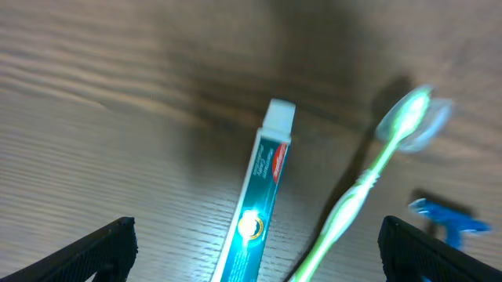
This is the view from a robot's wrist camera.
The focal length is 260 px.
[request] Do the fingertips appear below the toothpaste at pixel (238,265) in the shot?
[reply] No.
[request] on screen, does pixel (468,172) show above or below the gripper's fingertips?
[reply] In the photo, pixel (468,172) is above the gripper's fingertips.
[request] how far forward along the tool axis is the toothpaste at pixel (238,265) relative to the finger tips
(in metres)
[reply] Looking down the gripper's axis, the fingertips are behind the toothpaste at pixel (238,265) by 0.037 m.
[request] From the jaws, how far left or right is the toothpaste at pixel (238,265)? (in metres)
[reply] The TCP must translate sideways to align with the toothpaste at pixel (238,265), by 0.008 m left.
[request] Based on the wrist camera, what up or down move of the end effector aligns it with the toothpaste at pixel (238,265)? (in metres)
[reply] From the hand camera's perspective, the toothpaste at pixel (238,265) is offset from the gripper centerline by 0.068 m down.
